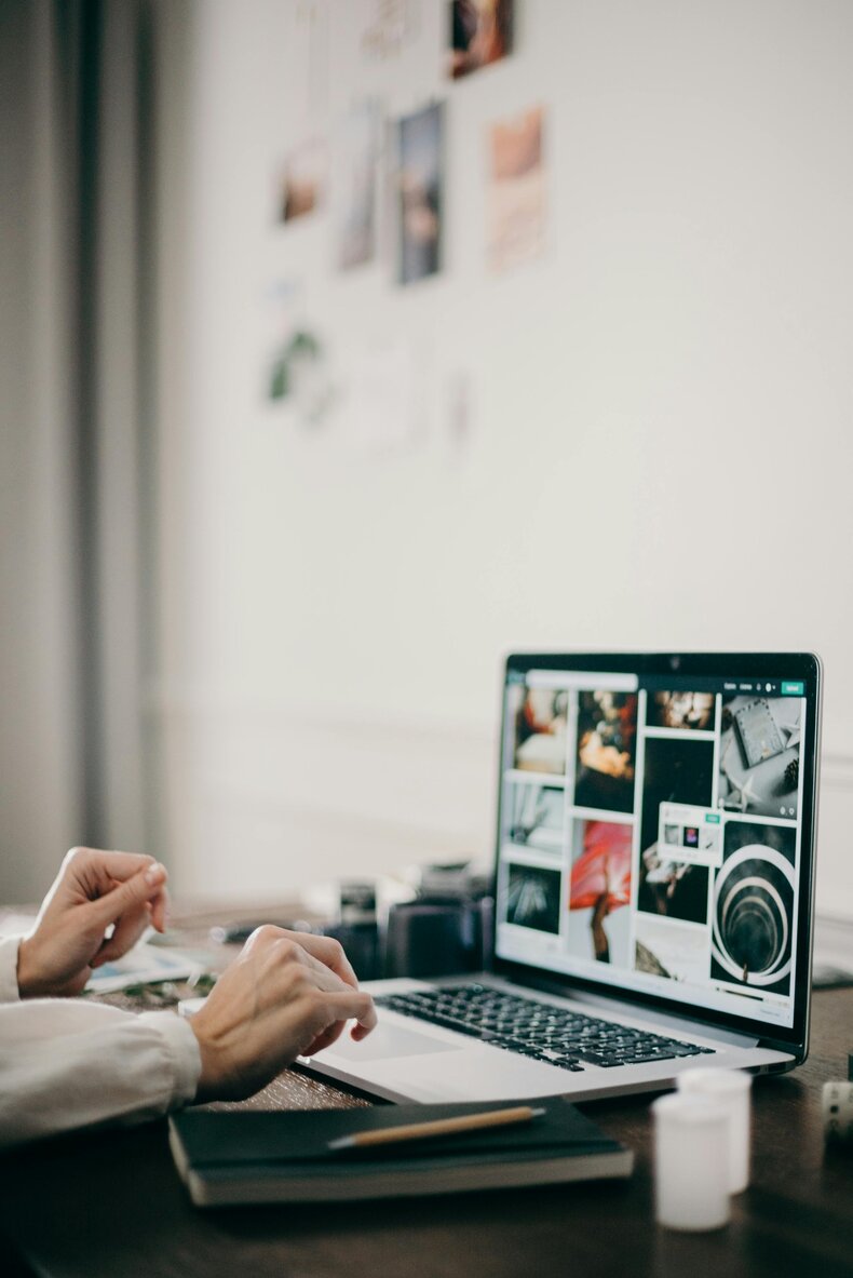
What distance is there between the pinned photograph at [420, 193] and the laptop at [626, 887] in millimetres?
around 897 millimeters
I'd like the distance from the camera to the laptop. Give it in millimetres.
around 1158 millimeters
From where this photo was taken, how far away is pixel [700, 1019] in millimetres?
around 1095 millimeters
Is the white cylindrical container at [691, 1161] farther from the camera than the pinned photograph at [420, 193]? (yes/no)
no
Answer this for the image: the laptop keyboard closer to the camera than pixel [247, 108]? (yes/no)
yes
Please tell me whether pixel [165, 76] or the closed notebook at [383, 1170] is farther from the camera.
pixel [165, 76]
